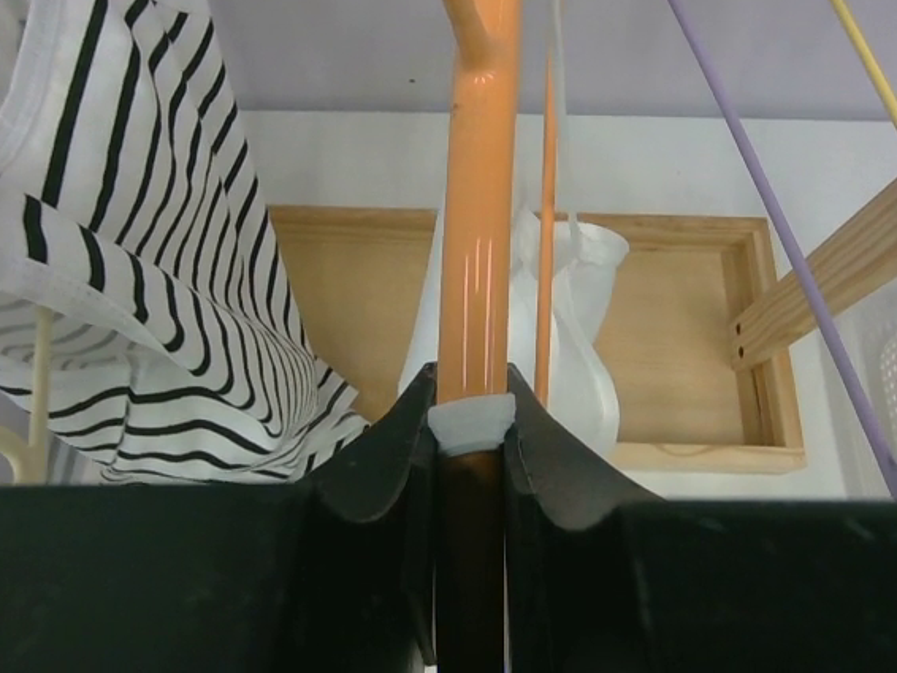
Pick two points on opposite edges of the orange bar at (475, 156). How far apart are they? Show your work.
True size ≈ 1.1 cm
Endpoints: (449, 156), (512, 158)
Size in the image = sqrt((512 - 449)^2 + (158 - 156)^2) = 63 px
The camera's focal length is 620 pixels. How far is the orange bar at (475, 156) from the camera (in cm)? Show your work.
Distance from the camera = focal length * true size / size in the image = 620 * 1.1 / 63 = 10.8 cm
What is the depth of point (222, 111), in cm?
38.8
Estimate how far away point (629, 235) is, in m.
0.613
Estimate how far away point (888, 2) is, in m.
0.569
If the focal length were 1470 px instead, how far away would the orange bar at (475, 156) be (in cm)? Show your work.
Distance from the camera = focal length * true size / size in the image = 1470 * 1.1 / 63 = 25.7 cm
